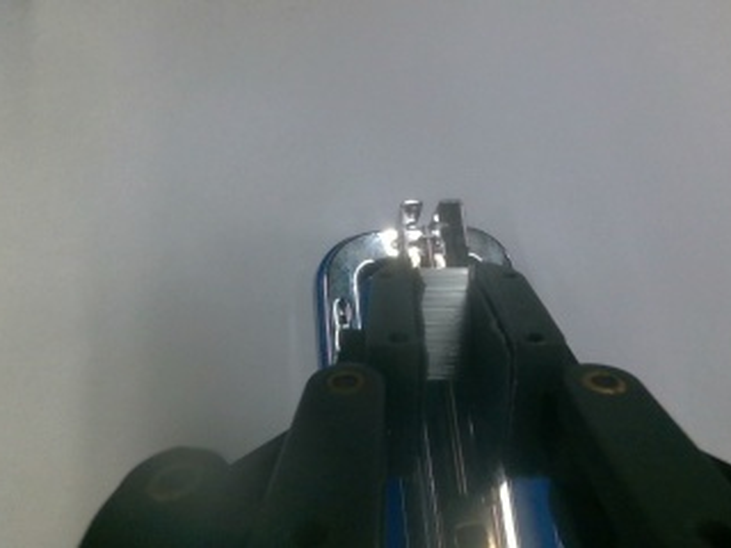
Operator: How far off is the point at x=177, y=434 from whoever took this picture?
Robot: Maybe 13.5 centimeters.
Operator: Say the depth of the point at x=442, y=188.
Robot: It's about 16.1 centimeters away.
Operator: Looking at this photo, is the point at x=206, y=345 farther from the camera than the point at x=679, y=110?
Robot: No
